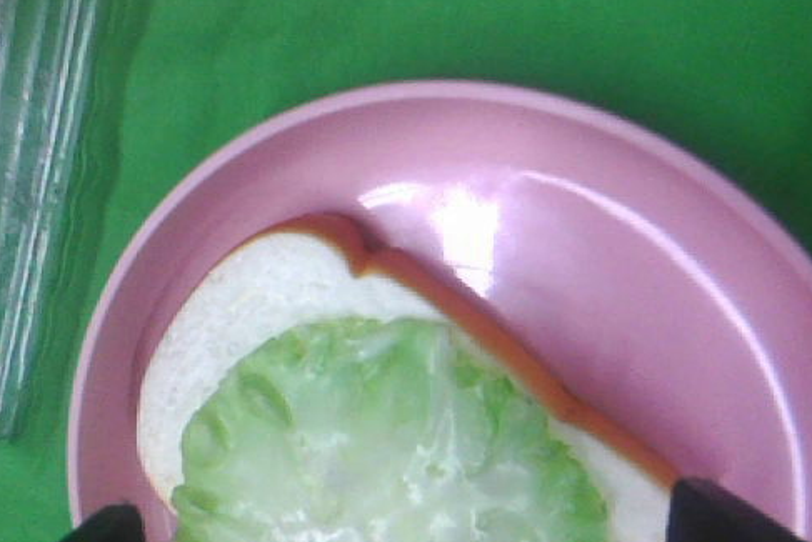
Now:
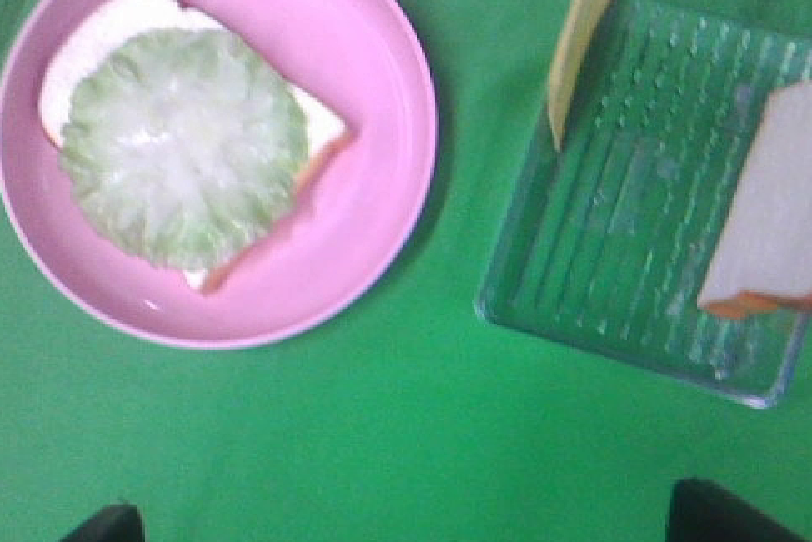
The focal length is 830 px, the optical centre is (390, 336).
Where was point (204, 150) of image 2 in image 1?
out of view
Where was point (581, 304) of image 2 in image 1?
out of view
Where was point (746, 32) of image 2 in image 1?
out of view
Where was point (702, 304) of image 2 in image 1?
out of view
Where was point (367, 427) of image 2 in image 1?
out of view
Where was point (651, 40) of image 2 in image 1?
out of view
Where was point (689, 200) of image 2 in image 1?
out of view
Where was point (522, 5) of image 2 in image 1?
out of view
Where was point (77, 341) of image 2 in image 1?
out of view
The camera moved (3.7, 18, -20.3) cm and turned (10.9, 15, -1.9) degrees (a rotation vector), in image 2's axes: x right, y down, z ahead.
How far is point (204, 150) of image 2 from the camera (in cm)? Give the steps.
Match in image 1: out of view, so can't triangulate
Estimated depth ≈ 39.2 cm
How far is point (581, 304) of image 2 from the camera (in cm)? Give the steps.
Match in image 1: out of view, so can't triangulate
Estimated depth ≈ 40.4 cm
